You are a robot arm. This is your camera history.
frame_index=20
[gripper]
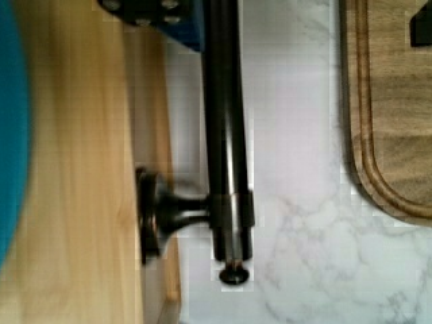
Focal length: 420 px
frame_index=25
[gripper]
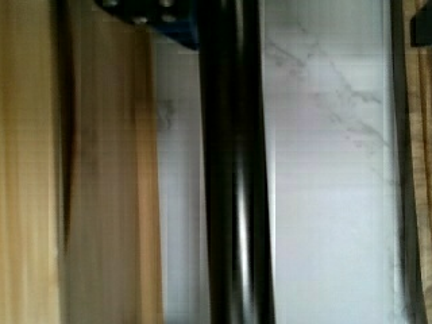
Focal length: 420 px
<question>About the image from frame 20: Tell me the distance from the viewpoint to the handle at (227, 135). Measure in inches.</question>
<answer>approx. 8.4 inches</answer>
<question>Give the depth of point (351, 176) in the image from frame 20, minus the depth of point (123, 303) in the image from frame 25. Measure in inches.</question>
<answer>5.6 inches</answer>
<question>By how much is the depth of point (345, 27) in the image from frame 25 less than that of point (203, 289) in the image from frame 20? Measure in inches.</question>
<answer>3.4 inches</answer>
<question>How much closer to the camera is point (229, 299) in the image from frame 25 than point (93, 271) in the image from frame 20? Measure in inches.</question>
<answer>1.9 inches</answer>
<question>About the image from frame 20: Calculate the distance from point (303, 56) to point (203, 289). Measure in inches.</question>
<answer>approx. 7.3 inches</answer>
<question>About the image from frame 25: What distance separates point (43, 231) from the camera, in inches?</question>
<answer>approx. 3.7 inches</answer>
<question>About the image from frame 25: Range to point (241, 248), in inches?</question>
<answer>approx. 5.2 inches</answer>
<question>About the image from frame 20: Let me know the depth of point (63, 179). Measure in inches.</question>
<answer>approx. 7.0 inches</answer>
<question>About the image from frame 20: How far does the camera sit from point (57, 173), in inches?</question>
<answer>approx. 7.0 inches</answer>
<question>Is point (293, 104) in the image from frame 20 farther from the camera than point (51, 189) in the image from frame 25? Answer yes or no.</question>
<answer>yes</answer>
